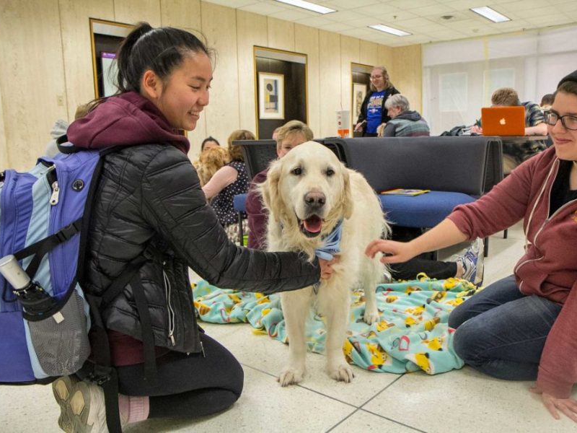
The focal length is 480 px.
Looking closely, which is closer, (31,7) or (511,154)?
(511,154)

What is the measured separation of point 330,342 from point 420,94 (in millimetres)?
12077

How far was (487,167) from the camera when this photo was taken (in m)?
4.00

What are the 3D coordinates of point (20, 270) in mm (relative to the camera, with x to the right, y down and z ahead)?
(-648, 130, 1183)

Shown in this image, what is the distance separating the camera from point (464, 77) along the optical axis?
1239 cm

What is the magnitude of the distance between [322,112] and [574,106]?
935cm

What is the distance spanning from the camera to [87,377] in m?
1.37

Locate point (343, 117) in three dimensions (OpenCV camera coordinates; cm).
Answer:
(97, -172, 837)

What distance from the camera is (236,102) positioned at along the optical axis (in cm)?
869

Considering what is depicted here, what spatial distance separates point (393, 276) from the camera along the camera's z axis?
3.13 m

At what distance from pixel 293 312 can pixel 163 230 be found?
2.43 feet

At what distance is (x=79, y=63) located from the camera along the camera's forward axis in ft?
21.8

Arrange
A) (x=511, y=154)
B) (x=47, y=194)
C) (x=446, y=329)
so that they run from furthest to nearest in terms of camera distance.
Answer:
(x=511, y=154) > (x=446, y=329) > (x=47, y=194)

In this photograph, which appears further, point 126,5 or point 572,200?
point 126,5

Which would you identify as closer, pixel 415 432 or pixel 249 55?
pixel 415 432

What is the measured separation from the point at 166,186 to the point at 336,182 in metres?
0.73

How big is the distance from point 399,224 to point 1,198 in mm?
2640

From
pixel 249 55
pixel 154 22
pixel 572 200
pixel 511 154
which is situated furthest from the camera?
pixel 249 55

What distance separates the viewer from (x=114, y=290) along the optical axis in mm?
1351

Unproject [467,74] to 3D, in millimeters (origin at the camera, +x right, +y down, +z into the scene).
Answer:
(4627, -3673, 12333)

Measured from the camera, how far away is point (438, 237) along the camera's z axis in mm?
1850

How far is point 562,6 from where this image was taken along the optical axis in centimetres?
918

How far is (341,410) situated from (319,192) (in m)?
0.75
